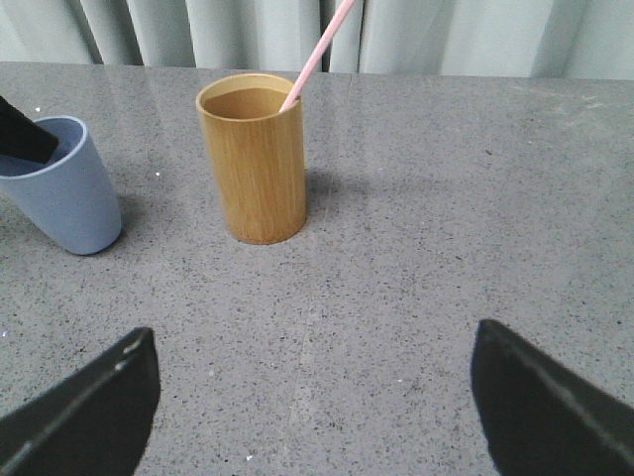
As seen in the photo, which lies farther from the camera: the point at (218, 178) or the point at (209, 165)? -> The point at (209, 165) is deeper.
Looking at this photo, what's the depth of the point at (465, 209)? -> The point at (465, 209) sits about 470 mm away.
delta depth the point at (322, 116) vs the point at (215, 126)? -> It's 246 mm farther away.
Hey, which is nearer the camera, the point at (158, 97) or the point at (361, 230)? -> The point at (361, 230) is the nearer one.
How far would I have to move to get from the point at (465, 209) to the point at (361, 230) in a straight line? -> Straight line: 105 mm.
